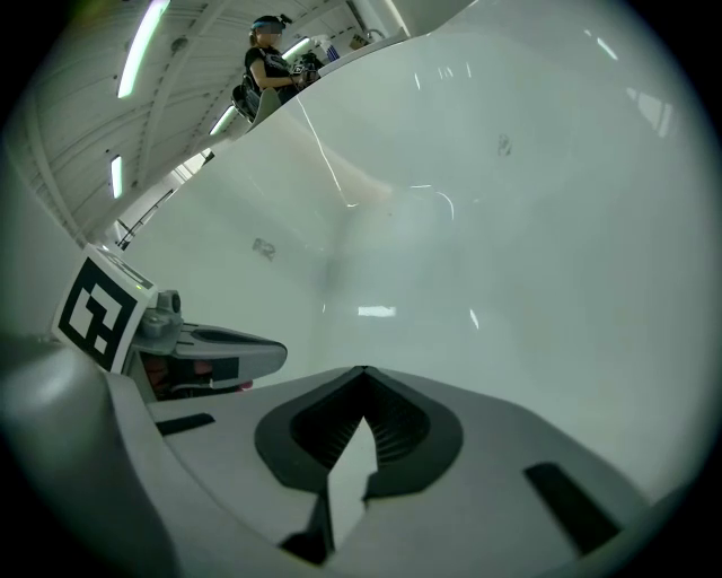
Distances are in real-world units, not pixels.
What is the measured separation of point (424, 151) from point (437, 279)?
414mm

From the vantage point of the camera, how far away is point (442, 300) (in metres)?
0.31

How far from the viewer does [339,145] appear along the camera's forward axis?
548 mm

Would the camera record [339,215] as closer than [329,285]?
No

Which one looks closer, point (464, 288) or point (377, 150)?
point (464, 288)

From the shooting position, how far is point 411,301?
0.35 m

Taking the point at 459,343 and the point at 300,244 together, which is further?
the point at 300,244

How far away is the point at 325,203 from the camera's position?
57.3 centimetres

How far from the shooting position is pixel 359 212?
1.942 ft

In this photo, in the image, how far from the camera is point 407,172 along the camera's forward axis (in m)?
0.51

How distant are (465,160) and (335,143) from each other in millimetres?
481

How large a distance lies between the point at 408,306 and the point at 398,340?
7.3 centimetres

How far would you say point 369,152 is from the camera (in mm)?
540

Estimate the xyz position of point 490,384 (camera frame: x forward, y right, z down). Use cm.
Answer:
(21.1, 20.2, 15.4)

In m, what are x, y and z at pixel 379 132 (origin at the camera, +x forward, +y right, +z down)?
(0.478, 0.060, -0.548)

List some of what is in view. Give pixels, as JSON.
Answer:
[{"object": "person", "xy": [267, 63]}]

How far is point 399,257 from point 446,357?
250 millimetres

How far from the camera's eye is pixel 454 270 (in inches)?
12.87
